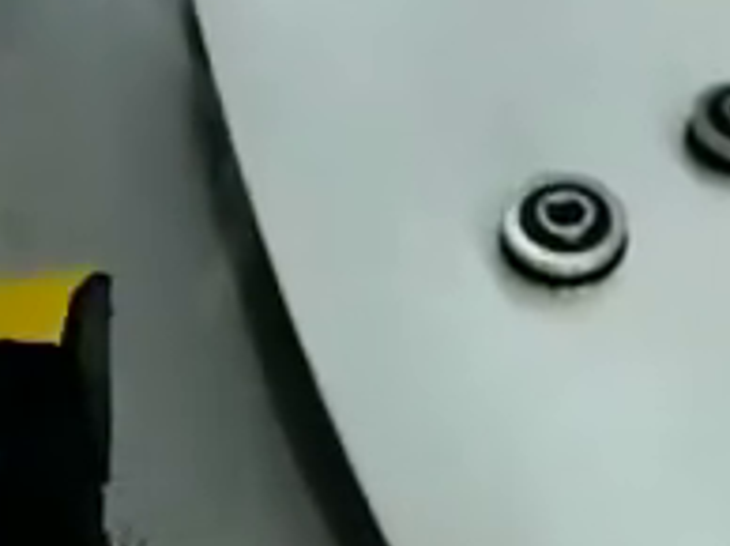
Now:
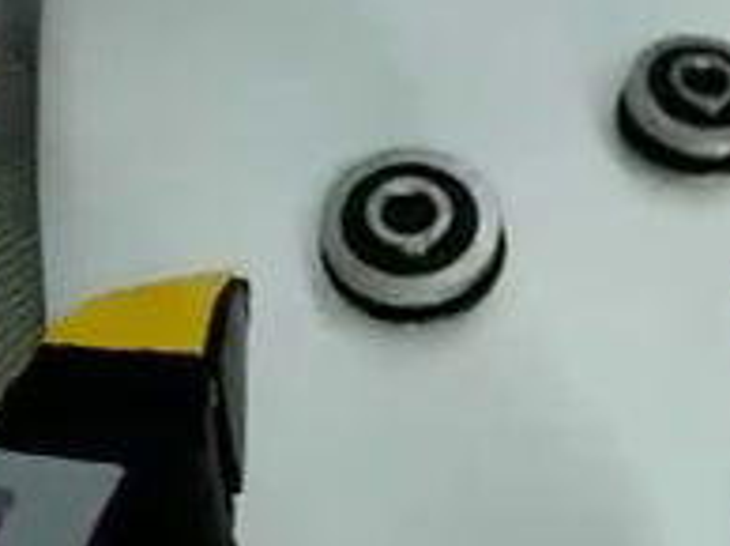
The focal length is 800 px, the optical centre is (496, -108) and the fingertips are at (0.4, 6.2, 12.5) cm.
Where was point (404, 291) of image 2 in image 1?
[563, 265]
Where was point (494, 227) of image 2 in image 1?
[620, 220]
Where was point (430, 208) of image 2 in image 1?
[580, 210]
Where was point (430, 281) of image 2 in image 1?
[581, 257]
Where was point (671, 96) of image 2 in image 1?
[725, 123]
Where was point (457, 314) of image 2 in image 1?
[597, 281]
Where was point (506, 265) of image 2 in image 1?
[629, 245]
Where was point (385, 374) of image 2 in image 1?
[550, 327]
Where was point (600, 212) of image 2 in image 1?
[680, 203]
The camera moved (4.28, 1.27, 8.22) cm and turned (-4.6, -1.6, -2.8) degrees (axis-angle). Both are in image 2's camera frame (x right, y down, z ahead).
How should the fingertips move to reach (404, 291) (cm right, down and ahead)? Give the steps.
In image 1: (563, 265)
Lens distortion: too large to triangulate
Depth by eye ≈ 15.3 cm
Right of the camera ≈ -1.9 cm
Down from the camera ≈ 8.4 cm
Offset = (right, down, depth) - fingertips = (-1.9, 8.4, 15.3) - (0.4, 6.2, 12.5) = (-2.3, 2.2, 2.8) cm
Is that point where the fingertips would close? no
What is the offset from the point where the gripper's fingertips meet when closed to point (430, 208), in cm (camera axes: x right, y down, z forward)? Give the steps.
In image 1: (580, 210)
Lens distortion: noticeable, but triangulation still works here
With the camera's turn undone = (580, 210) rotated by (4.6, 1.6, 2.8) degrees = (586, 143)
Disparity in x = 586 - 430 = 156 px
Pixels from centre = 586 - 496 = 90 px
Depth = (focal length · move right - pixels from centre · move ahead) / disparity = (800 · 4.28 - 90 · 8.22) / 156 = (3424 - 739.8) / 156 = 2684.2 / 156 = 17.2 cm
Right of the camera ≈ -1.5 cm
Down from the camera ≈ 7.2 cm
Offset = (right, down, depth) - fingertips = (-1.5, 7.2, 17.2) - (0.4, 6.2, 12.5) = (-1.9, 1.0, 4.7) cm
Is that point where the fingertips would close? no
